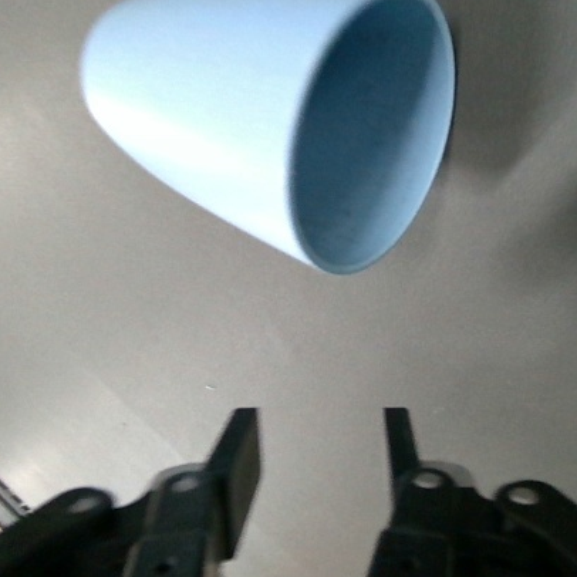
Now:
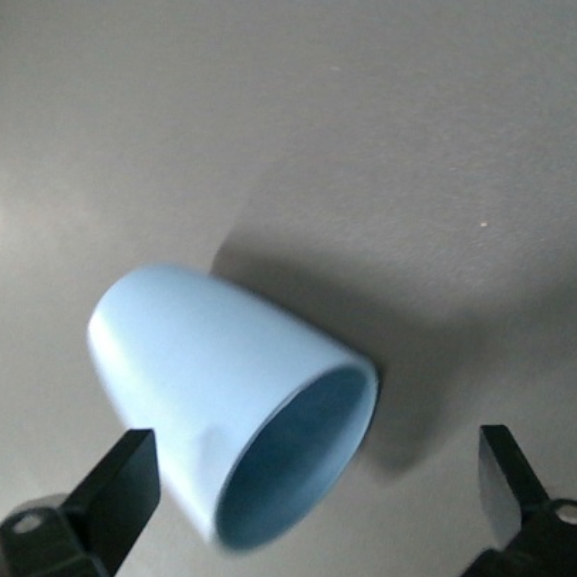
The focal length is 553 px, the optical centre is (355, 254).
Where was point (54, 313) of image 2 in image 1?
[64, 194]
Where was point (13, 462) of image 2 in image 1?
[66, 358]
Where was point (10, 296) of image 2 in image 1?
[12, 190]
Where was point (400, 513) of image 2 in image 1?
[479, 304]
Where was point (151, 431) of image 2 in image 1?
moved
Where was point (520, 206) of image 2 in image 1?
out of view
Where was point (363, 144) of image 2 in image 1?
out of view
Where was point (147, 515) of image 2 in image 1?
on the gripper
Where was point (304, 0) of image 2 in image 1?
out of view
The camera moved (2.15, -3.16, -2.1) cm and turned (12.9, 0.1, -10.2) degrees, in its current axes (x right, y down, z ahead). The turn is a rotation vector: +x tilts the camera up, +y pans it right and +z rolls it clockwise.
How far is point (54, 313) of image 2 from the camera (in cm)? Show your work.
Match in image 1: (64, 194)
Lens distortion: small
Without the rotation = (64, 194) rotated by (-12.9, -0.1, 10.2) degrees = (70, 268)
Shift in y = 268 - 313 = -45 px
Pixels from centre = 268 - 254 = 14 px
Depth = (focal length · move down - pixels from centre · move ahead) / shift = (553 · (-3.16) - 14 · (-2.1)) / (-45) = (-1747.48 - (-29.4)) / (-45) = -1718.08 / (-45) = 38.2 cm
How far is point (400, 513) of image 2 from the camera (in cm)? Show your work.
Match in image 1: (479, 304)
Lens distortion: small
Without the rotation = (479, 304) rotated by (-12.9, -0.1, 10.2) degrees = (462, 456)
Shift in x = 462 - 400 = 62 px
Pixels from centre = 462 - 355 = 107 px
Depth = (focal length · move right - pixels from centre · move ahead) / shift = (553 · 2.15 - 107 · (-2.1)) / 62 = (1188.95 - (-224.7)) / 62 = 1413.65 / 62 = 22.8 cm
